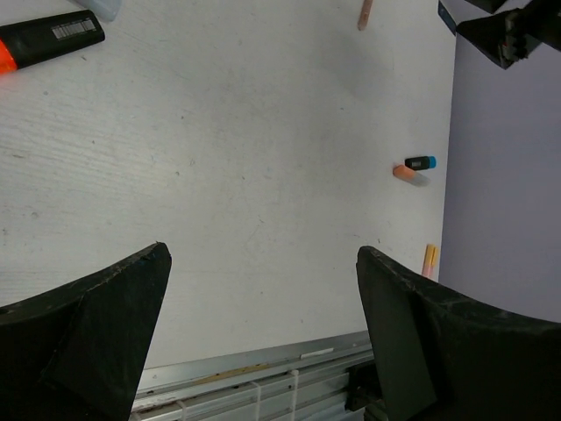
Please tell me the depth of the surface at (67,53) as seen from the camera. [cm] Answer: 26.6 cm, roughly.
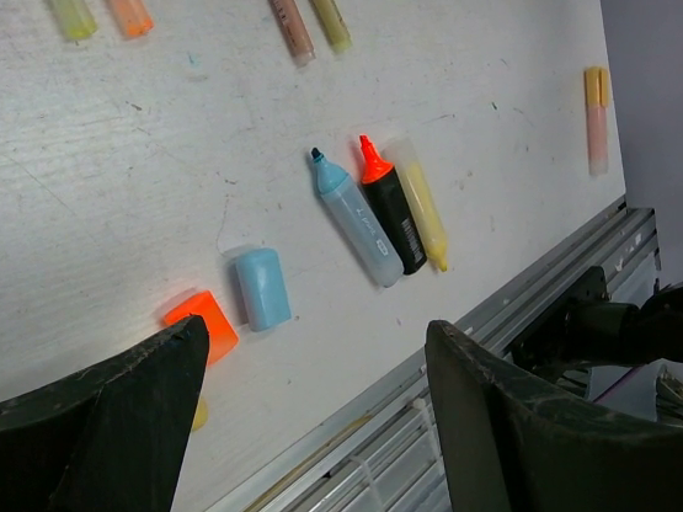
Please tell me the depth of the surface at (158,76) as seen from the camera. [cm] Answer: 23.3 cm, roughly.
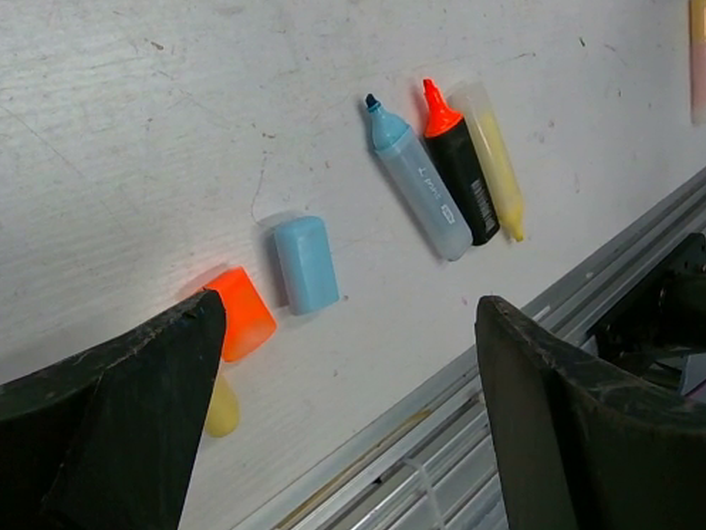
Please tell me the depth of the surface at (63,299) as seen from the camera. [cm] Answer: 20.2 cm, roughly.
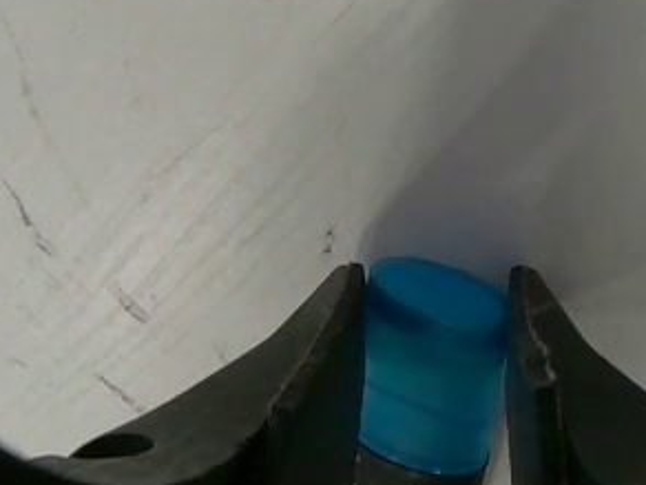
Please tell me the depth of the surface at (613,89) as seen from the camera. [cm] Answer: 12.5 cm, roughly.
